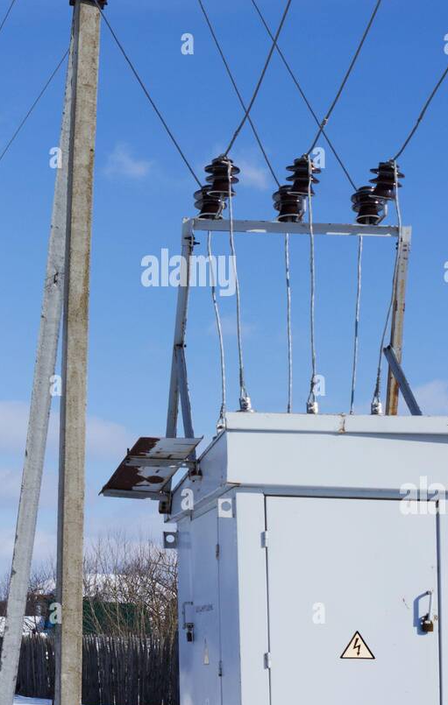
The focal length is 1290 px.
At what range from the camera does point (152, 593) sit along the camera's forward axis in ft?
130

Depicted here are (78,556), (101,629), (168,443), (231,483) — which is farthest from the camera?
(101,629)

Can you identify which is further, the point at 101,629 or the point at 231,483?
the point at 101,629

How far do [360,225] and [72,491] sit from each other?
5285mm

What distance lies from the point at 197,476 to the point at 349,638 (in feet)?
5.36

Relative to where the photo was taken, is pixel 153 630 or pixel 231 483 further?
pixel 153 630

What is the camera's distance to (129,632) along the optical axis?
2840 cm

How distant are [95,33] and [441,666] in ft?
28.7

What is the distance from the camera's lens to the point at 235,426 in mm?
7188

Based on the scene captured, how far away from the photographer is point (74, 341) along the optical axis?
43.8ft

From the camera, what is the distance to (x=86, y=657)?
2787 cm

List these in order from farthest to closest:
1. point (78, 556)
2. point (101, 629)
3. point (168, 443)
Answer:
point (101, 629), point (78, 556), point (168, 443)

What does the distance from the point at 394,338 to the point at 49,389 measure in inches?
244

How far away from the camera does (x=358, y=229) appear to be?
30.8ft

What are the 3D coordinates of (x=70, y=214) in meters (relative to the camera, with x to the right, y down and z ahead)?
(-1.61, -1.46, 13.52)

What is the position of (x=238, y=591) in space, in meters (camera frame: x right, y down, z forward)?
(0.08, 1.29, 7.05)

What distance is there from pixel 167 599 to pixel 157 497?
3120 cm

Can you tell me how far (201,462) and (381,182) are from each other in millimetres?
2638

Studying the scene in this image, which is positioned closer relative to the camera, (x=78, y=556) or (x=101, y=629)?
(x=78, y=556)

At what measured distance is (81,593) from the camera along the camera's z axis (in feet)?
44.5

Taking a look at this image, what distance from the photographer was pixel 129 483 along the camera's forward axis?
9338 mm

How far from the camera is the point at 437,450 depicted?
738 centimetres

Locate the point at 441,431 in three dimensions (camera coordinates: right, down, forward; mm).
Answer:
(1225, 444, 7350)
